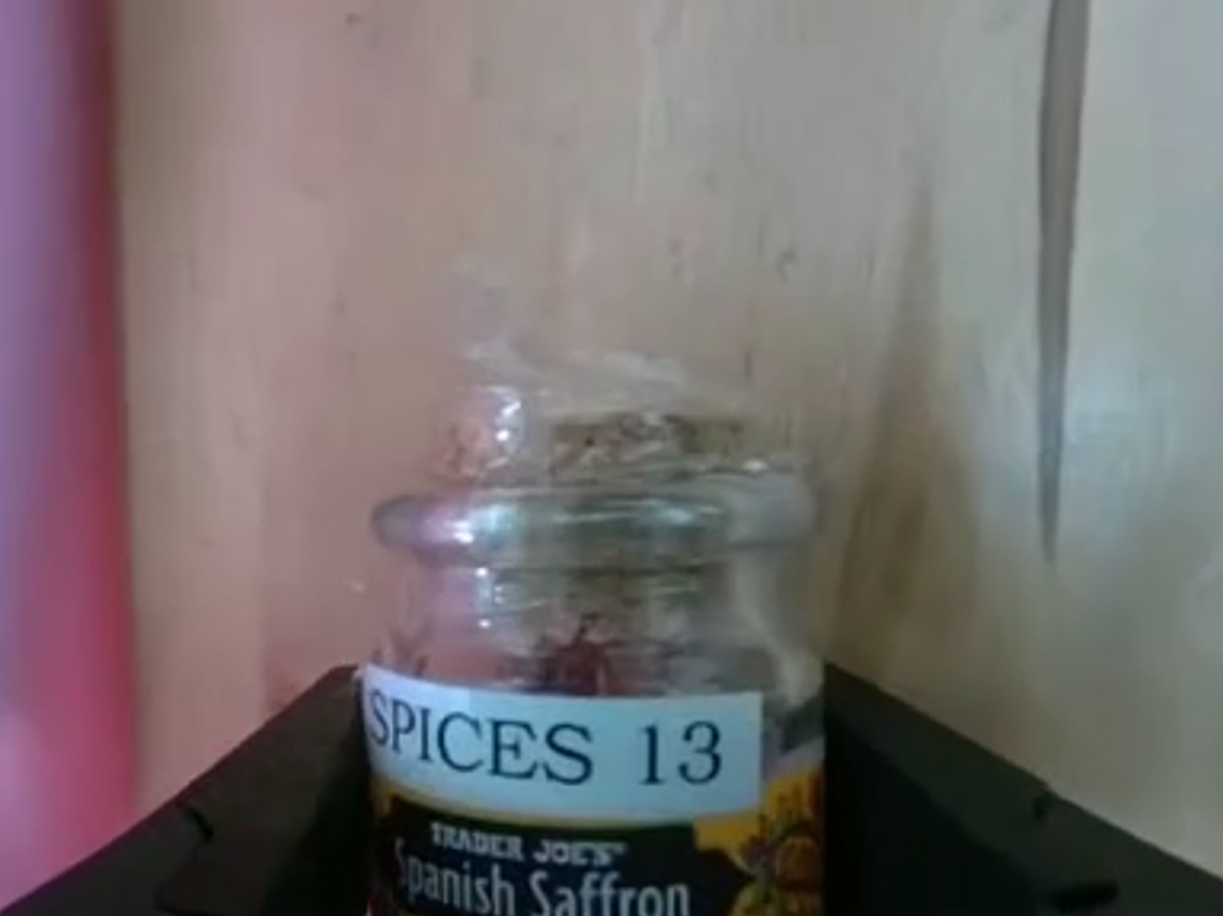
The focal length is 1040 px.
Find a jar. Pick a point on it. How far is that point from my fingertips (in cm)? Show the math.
Where the fingertips would meet: at (574, 707), depth ≈ 11.0 cm
Jar: at (592, 678), depth ≈ 7.6 cm
Ahead = object depth − fingertip depth = 7.6 − 11.0 = -3.4 cm
Right of the fingertips ≈ -0.2 cm
Down from the fingertips ≈ -0.8 cm
Distance = √(ahead² + right² + down²) = √((-3.4)² + (-0.2)² + (-0.8)²) = 3.5 cm
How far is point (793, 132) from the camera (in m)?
0.103
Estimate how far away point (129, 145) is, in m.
0.123
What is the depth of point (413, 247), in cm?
11.4
